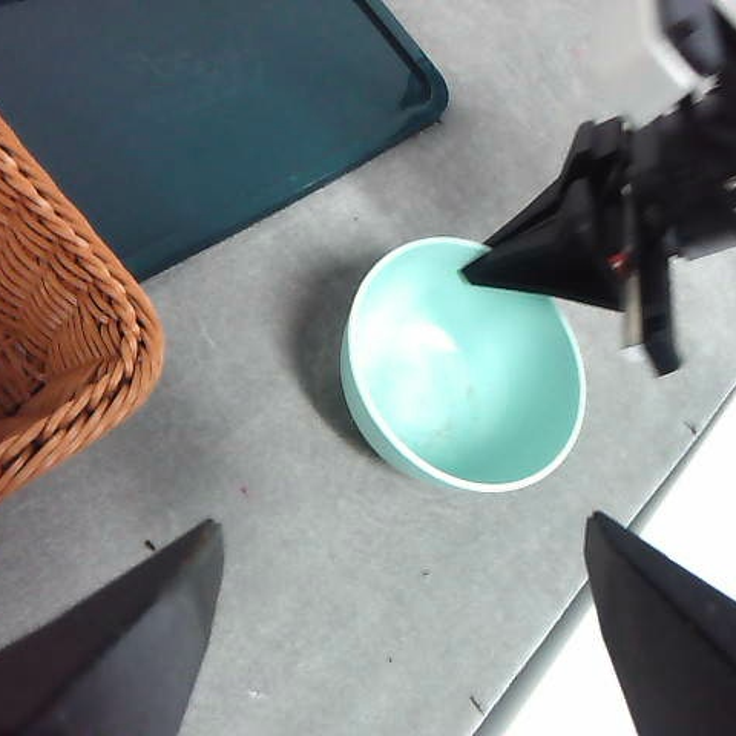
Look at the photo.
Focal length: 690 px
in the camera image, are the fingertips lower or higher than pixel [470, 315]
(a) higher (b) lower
(b)
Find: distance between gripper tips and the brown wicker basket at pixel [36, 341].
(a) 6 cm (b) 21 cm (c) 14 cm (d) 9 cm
(b)
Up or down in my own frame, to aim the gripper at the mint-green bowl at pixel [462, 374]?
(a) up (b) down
(b)
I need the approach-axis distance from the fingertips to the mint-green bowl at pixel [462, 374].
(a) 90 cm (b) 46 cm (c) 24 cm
(c)
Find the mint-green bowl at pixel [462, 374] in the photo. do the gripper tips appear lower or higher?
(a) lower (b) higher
(a)
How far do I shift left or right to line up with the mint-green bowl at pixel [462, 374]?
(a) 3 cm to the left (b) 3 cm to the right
(b)
